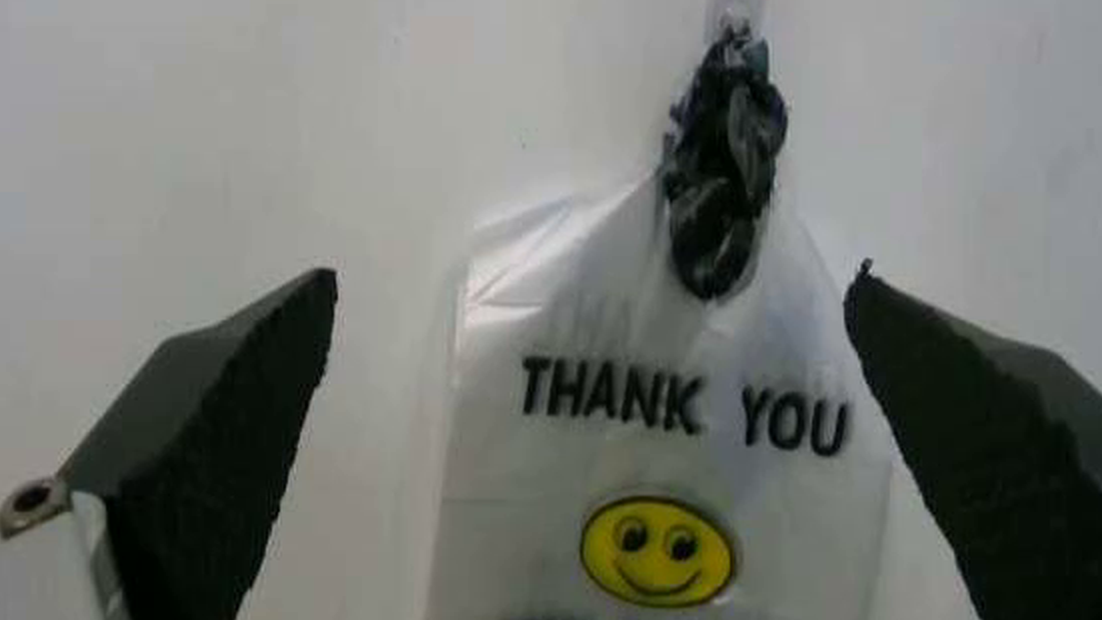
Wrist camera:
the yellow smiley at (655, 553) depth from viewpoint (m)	0.46
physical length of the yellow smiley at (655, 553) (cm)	11
